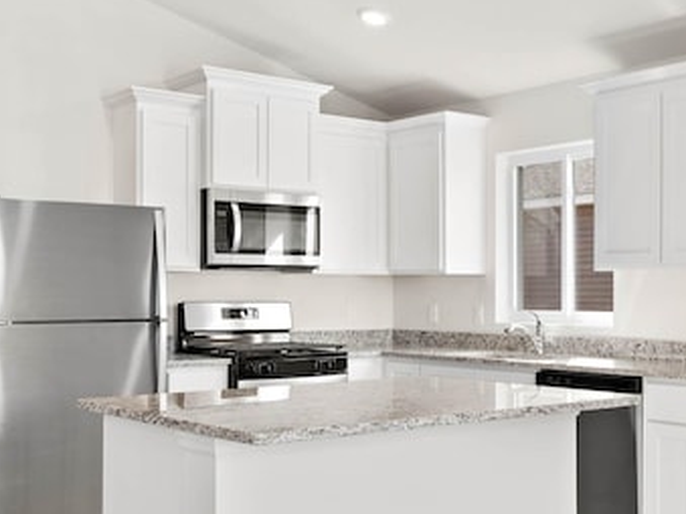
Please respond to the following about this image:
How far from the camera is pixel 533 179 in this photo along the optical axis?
5.88 m

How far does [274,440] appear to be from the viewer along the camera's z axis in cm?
245

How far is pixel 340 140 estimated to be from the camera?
19.8ft

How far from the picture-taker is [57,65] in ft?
17.8

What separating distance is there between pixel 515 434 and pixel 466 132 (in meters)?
3.03

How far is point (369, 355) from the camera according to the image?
228 inches

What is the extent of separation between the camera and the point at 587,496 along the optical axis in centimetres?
469

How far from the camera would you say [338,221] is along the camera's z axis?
602cm

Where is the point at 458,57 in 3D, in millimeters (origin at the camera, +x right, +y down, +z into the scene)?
(621, -1071, 5554)

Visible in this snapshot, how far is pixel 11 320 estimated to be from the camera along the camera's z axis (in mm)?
4446

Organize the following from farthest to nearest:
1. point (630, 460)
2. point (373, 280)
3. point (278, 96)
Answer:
1. point (373, 280)
2. point (278, 96)
3. point (630, 460)

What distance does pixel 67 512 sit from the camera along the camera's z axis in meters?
4.54

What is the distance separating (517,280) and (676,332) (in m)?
1.21

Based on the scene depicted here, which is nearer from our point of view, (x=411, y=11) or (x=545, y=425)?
(x=545, y=425)

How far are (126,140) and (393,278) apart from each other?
207 centimetres

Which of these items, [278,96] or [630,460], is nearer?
[630,460]

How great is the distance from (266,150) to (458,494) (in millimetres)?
2897

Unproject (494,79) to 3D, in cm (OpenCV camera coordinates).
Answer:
(85, -98, 574)

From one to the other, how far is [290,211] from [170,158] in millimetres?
726

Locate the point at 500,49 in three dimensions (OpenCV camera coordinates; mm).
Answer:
(814, -1067, 5313)

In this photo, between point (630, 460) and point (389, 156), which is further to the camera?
point (389, 156)

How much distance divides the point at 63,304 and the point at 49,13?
5.60 feet

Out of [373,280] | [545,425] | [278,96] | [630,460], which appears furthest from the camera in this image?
[373,280]
